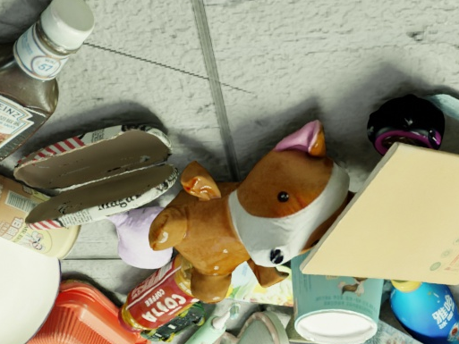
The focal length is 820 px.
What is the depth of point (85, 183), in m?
0.720
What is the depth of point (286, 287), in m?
0.914
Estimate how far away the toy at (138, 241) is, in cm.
87.1
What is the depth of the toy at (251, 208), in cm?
75.1
